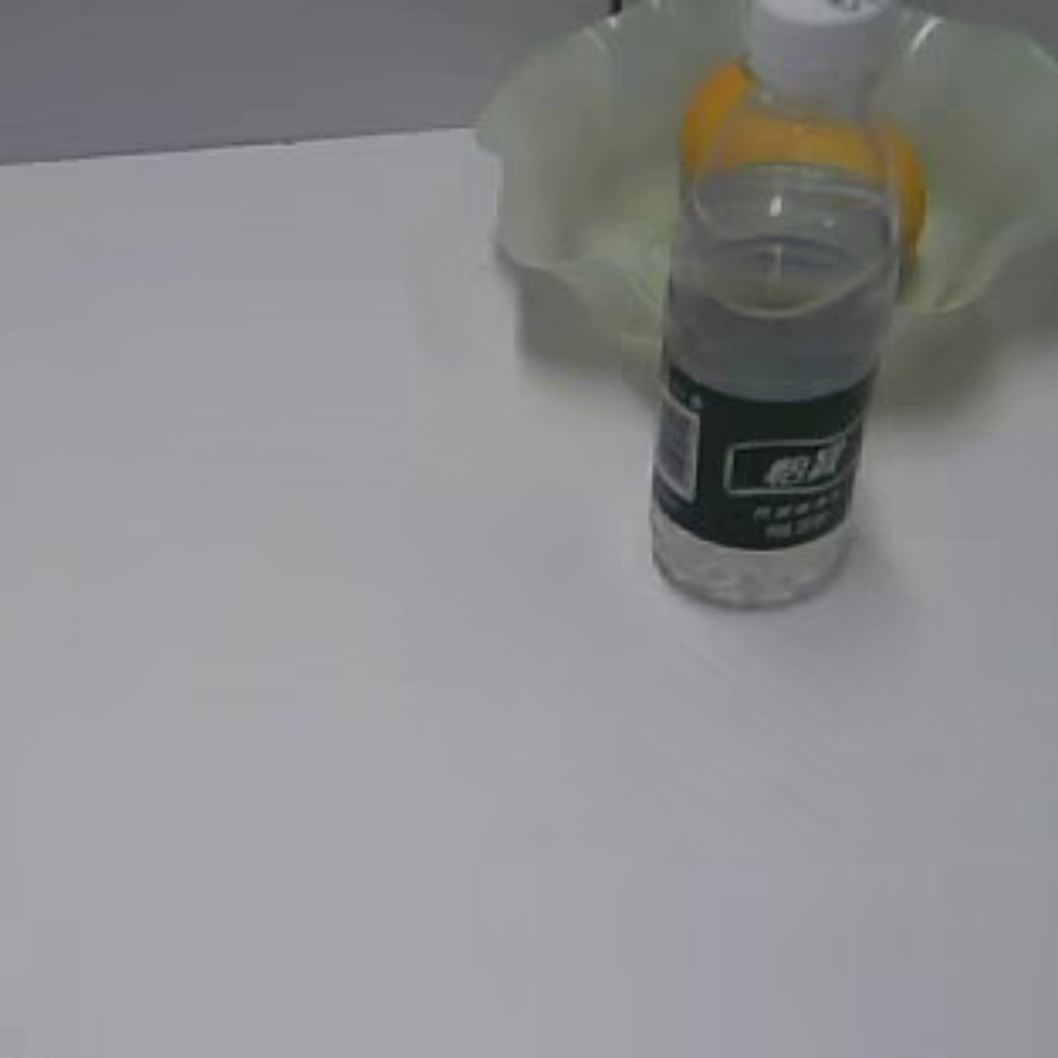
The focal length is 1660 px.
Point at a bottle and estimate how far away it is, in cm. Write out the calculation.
Location: (785, 255)
Endpoints: (671, 290), (890, 311)
Size in pixels = sqrt((890 - 671)^2 + (311 - 290)^2) = 220 px
Real size ≈ 5.6 cm
Depth = focal length * real size / size in pixels = 1660 * 5.6 / 220 = 42.3 cm
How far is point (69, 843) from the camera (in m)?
0.449
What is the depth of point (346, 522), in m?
0.532
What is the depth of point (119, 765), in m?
0.468
